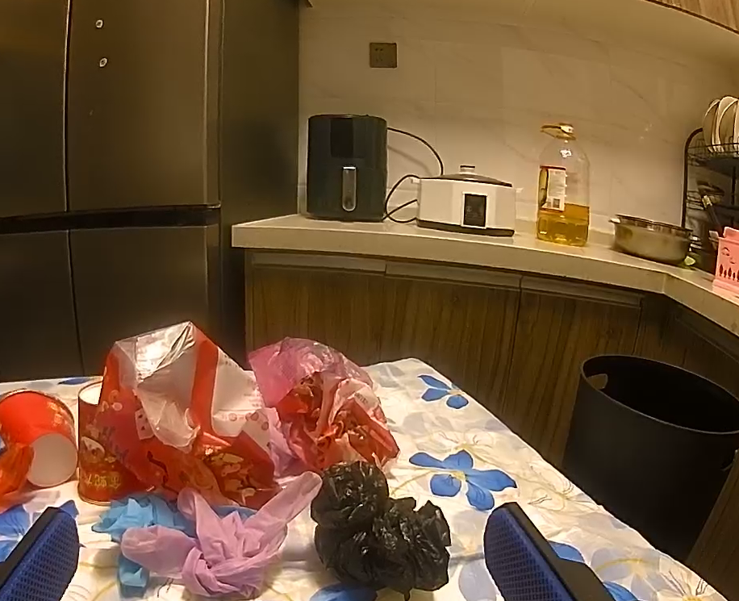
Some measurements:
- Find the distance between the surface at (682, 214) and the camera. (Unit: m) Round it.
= 1.45
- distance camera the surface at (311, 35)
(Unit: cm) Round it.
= 149
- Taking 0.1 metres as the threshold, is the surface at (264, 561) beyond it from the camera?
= Yes
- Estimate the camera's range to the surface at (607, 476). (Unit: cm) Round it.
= 45
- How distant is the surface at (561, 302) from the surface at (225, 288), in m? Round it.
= 0.73
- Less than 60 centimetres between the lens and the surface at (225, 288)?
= No
